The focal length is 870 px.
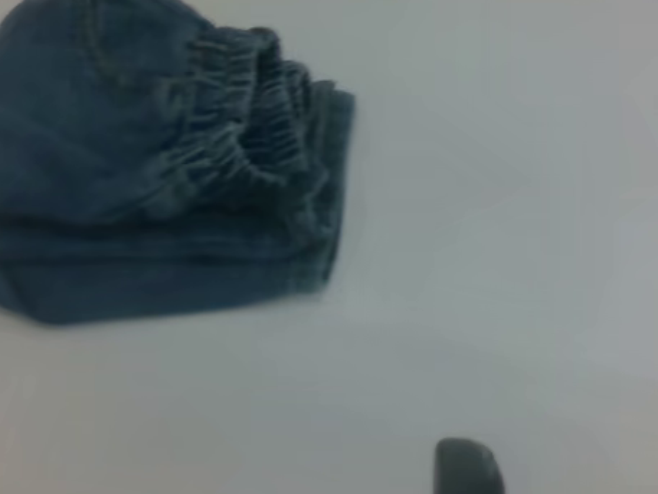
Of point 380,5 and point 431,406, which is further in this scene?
point 380,5

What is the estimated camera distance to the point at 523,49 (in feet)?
2.267

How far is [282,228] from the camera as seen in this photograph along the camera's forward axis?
0.541 metres

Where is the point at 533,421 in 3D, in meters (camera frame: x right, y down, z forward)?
(0.116, 0.099, 0.496)

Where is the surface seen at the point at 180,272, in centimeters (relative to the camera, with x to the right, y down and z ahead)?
(-9.2, 1.6, 54.4)

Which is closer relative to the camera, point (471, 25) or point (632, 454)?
point (632, 454)

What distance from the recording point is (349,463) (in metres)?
0.480

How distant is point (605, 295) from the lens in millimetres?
548

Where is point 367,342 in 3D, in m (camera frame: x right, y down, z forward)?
(0.023, 0.058, 0.527)

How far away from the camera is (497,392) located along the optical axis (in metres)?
0.507

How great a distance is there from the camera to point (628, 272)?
55.8 centimetres

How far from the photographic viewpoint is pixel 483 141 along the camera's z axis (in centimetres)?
62.9

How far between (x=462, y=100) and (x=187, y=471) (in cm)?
34.2

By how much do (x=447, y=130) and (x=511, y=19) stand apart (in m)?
0.140

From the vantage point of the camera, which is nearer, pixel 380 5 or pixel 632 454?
pixel 632 454

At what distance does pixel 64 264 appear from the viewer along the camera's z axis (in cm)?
53.8

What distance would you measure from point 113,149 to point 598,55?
0.382 m

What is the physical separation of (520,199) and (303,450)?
23.3cm

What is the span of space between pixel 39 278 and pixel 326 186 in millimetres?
187

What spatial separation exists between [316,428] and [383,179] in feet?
0.638

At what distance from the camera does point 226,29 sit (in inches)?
22.30
